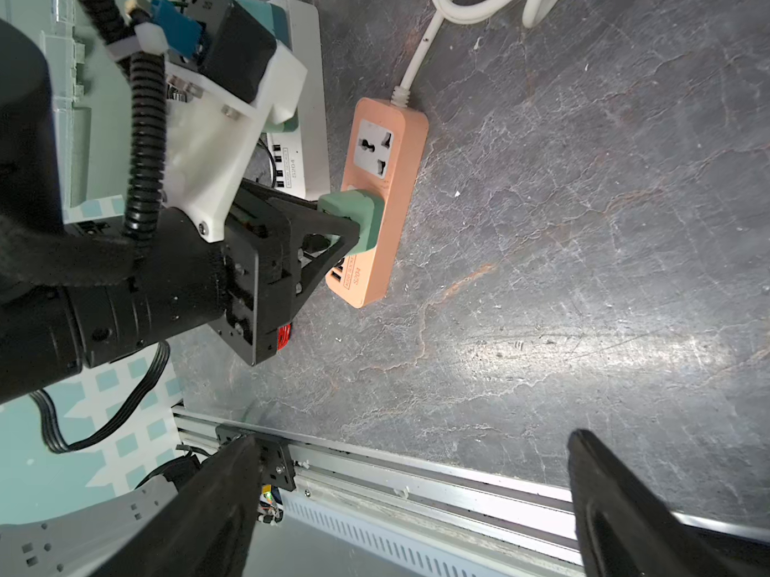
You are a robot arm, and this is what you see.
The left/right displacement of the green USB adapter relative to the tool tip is 4 cm left.
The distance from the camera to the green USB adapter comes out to 28 cm.
